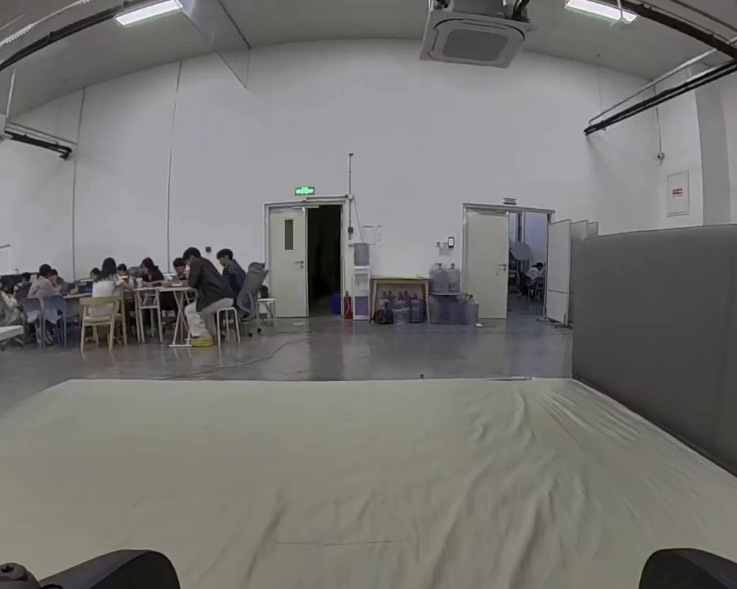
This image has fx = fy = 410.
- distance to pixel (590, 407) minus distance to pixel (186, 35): -208 in
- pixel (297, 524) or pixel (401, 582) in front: pixel (401, 582)
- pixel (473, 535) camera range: 19 in
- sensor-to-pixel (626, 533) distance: 17 in
